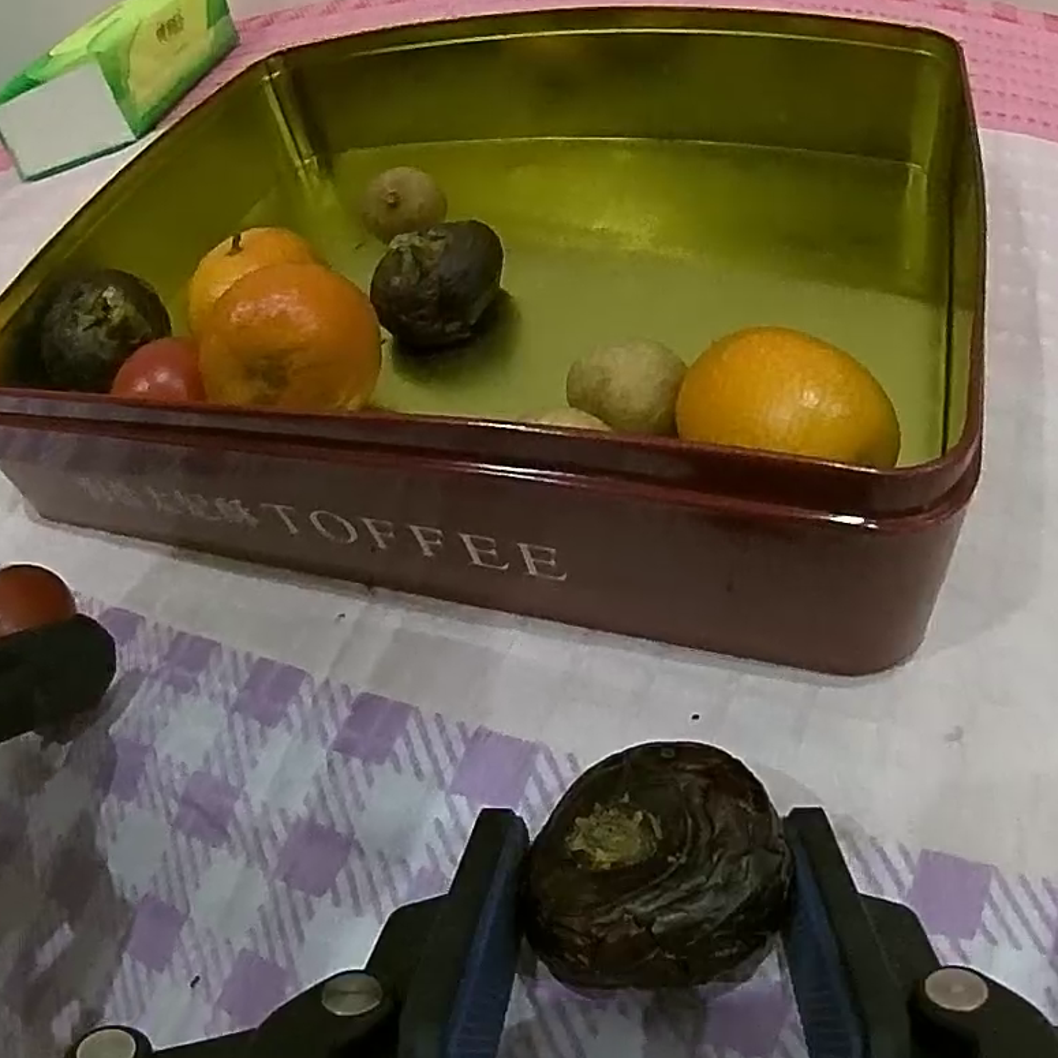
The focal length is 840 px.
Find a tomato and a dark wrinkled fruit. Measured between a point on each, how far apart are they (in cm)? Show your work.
Tomato: at (157, 370), depth ≈ 16.9 cm
Dark wrinkled fruit: at (657, 875), depth ≈ 10.2 cm
Offset across the image ≈ 14.8 cm
Depth offset = 16.9 - 10.2 = 6.7 cm
Total distance = sqrt(offset across the image^2 + depth offset^2) = sqrt(14.8^2 + 6.7^2) = 16.2 cm
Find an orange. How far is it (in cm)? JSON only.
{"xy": [771, 389], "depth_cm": 13.5}
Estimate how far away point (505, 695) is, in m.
0.148
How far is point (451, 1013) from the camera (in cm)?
7.6
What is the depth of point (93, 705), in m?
0.144
